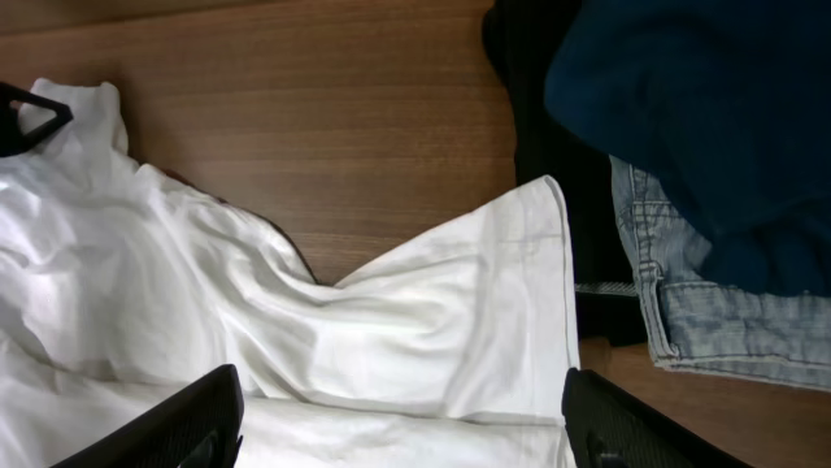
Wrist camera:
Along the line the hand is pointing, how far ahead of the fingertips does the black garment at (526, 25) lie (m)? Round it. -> 0.27
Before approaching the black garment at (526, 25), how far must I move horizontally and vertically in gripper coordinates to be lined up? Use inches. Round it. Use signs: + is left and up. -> [-3, 3]
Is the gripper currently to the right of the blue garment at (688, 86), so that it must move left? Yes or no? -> No
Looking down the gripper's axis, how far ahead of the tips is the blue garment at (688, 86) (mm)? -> 148
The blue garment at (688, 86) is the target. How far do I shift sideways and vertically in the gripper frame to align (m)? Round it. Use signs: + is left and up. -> [-0.14, 0.05]
